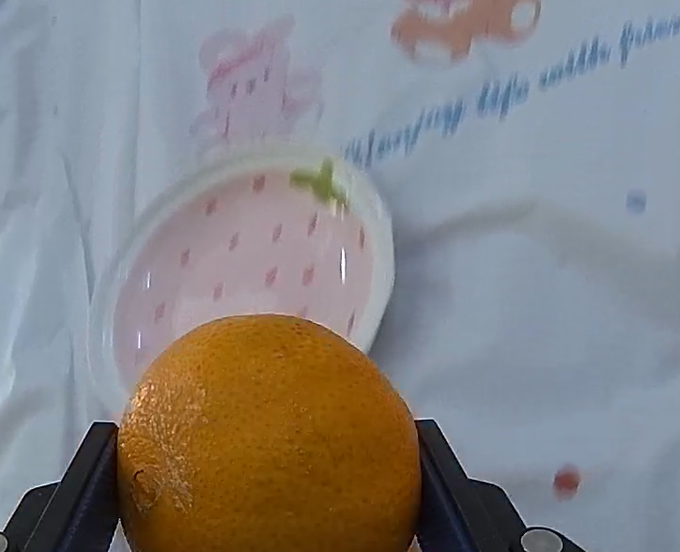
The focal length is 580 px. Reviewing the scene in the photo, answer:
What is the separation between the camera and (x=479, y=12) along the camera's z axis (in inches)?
13.67

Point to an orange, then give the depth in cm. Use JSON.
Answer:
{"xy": [267, 467], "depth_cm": 8.3}

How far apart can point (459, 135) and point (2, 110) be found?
47.4 cm

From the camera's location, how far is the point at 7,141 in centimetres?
50.7

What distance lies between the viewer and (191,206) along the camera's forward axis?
37.9 centimetres

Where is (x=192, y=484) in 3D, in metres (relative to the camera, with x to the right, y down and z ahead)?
(-0.023, 0.033, 0.084)

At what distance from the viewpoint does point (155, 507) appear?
86 millimetres

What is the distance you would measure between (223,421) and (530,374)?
0.612 feet

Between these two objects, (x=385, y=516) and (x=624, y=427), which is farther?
(x=624, y=427)

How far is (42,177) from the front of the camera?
481 millimetres

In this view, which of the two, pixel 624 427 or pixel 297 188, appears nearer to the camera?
pixel 624 427

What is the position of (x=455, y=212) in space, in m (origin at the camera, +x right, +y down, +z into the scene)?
(0.061, -0.033, 0.298)

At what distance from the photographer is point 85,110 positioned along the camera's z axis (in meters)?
0.500

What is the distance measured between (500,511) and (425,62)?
0.319 metres

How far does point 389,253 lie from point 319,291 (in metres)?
0.054

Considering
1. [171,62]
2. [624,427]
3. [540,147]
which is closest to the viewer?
[624,427]

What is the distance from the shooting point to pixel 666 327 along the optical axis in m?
0.222

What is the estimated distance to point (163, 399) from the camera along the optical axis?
0.310 feet
